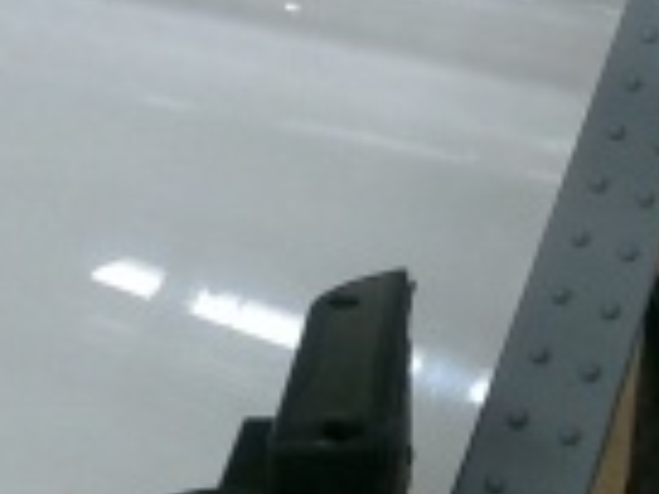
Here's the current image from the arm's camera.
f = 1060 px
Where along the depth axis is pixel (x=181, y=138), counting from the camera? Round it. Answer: That's 8 in.
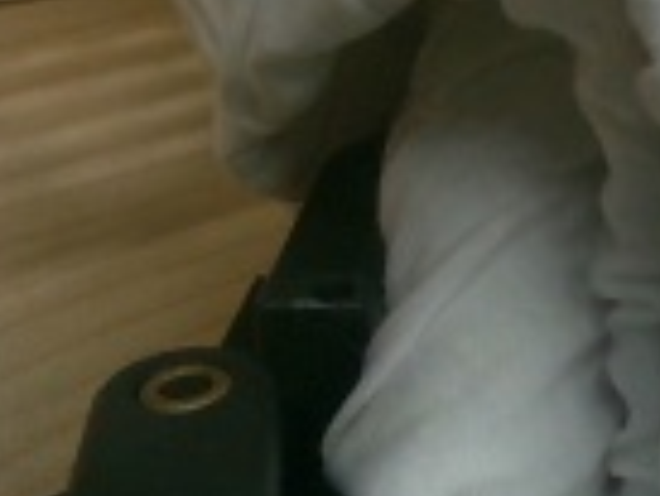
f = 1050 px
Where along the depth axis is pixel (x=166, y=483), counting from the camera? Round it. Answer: That's 3 in.
